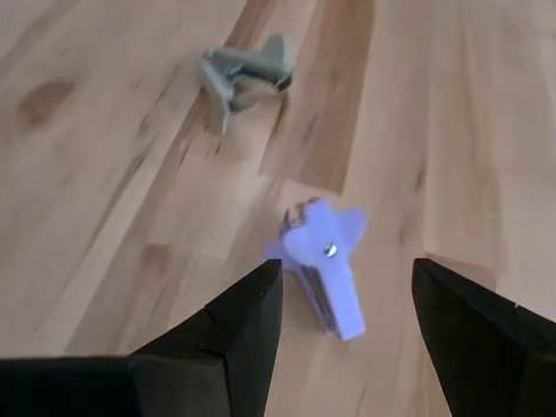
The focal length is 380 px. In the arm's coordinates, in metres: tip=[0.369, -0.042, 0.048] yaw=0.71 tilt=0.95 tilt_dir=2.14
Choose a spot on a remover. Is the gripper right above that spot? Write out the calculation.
Remover: at (324, 261)
Spot straight below the gripper: (327, 309)
Gap right in the image ≈ -0.003 m
Gap up in the image ≈ 0.013 m
Image right, in the arm's axes = (cos(yaw), sin(yaw)) = (cos(0.71), sin(0.71)) = (0.758, 0.652)
Image up, in the arm's axes = (-sin(yaw), cos(yaw)) = (-0.652, 0.758)
Move = gap right × image right + gap up × image up = -0.003 × (0.758, 0.652) + 0.013 × (-0.652, 0.758) = (-0.011, 0.008) m
New position = tip + move = (0.369, -0.042) + (-0.011, 0.008) = (0.358, -0.034) m
Distance to move = √((-0.011)² + 0.008²) = 0.014 m
Lined up (within 0.02 m)? 0.014 < 0.02, so yes
